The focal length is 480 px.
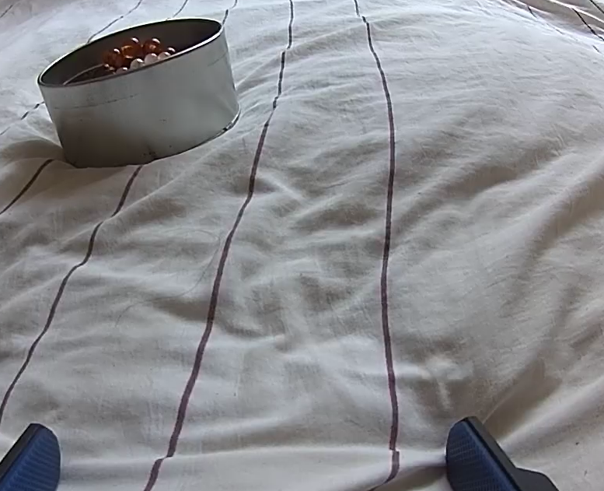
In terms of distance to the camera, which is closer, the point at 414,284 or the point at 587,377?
the point at 587,377

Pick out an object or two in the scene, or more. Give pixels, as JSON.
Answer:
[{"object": "beads", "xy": [139, 56]}]

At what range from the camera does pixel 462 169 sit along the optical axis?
0.180m

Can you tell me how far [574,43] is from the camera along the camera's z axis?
319 mm

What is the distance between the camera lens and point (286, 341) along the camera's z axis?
5.21 inches

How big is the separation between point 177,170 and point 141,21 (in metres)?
0.282

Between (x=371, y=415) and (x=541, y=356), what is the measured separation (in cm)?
5.1

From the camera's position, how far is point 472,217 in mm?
165

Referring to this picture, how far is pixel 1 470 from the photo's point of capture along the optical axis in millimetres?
74

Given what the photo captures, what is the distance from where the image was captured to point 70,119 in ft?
0.644

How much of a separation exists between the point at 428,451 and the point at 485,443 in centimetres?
1.8

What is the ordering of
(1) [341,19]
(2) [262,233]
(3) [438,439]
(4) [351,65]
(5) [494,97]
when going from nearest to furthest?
(3) [438,439] < (2) [262,233] < (5) [494,97] < (4) [351,65] < (1) [341,19]

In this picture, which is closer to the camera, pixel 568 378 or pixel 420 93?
pixel 568 378

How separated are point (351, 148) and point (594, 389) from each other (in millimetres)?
128

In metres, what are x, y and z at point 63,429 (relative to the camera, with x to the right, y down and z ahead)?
(-0.061, 0.047, 0.106)

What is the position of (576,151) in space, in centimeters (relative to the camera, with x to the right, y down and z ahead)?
(12.7, -4.6, 19.3)

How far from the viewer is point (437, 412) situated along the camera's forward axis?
112mm

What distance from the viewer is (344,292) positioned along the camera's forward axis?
5.70 inches
